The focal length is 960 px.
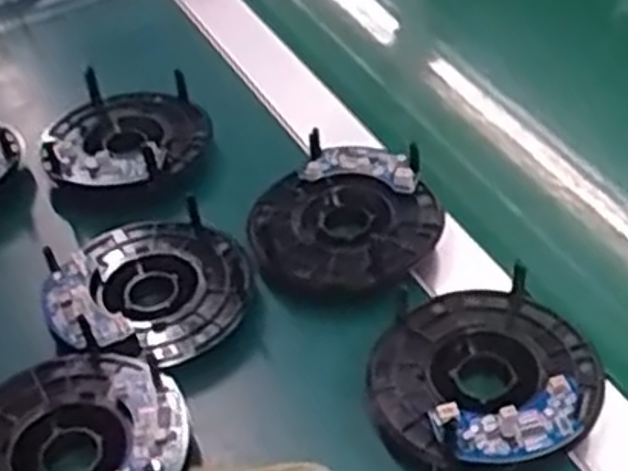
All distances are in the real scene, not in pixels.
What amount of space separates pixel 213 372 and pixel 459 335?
4.73 inches

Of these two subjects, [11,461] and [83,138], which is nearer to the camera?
[11,461]

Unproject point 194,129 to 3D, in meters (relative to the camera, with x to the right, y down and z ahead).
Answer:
(-0.072, -0.064, 0.590)

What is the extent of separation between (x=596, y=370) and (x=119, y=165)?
0.935ft

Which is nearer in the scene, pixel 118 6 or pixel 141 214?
pixel 141 214

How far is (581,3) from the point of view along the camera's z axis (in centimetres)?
111.2

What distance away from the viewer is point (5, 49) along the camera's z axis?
712 mm

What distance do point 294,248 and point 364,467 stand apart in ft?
0.431

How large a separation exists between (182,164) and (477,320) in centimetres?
21.2

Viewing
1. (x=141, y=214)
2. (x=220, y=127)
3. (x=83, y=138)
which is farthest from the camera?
(x=220, y=127)

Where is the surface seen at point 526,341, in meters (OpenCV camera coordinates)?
(0.098, 0.049, 0.436)

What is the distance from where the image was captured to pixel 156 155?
55.5 cm

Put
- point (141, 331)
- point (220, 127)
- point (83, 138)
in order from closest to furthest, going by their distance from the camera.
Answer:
point (141, 331) → point (83, 138) → point (220, 127)

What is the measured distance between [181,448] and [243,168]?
32.3 centimetres

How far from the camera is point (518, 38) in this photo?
49.21 inches

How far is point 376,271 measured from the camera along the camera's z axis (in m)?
0.480

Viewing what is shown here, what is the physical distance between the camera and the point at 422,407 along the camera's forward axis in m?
0.411

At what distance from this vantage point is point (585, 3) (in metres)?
1.105

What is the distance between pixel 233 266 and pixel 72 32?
0.320 metres

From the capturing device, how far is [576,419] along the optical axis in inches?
15.54

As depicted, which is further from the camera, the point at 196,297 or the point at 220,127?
the point at 220,127

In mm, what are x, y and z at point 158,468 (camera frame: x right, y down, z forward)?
(-64, 96, 391)

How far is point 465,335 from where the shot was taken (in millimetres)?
442
